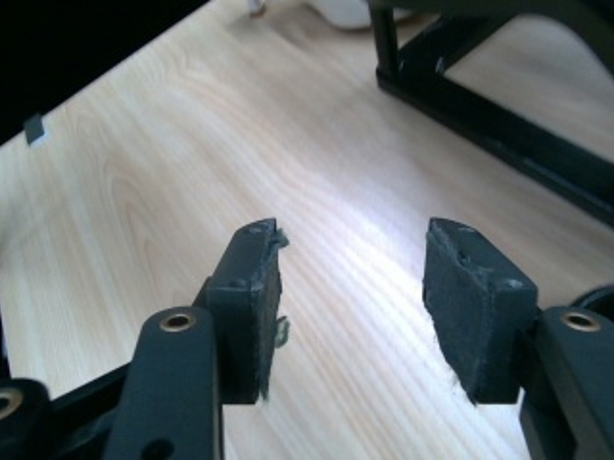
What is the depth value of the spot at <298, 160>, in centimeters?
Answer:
31.4 centimeters, roughly.
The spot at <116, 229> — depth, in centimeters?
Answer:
Around 33.8 centimeters.
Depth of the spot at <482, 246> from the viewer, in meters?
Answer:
0.085 meters, roughly.
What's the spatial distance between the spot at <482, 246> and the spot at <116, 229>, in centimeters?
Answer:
They're about 31.6 centimeters apart.
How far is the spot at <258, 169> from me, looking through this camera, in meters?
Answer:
Estimated at 0.322 meters.
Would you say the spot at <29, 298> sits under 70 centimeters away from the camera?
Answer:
yes
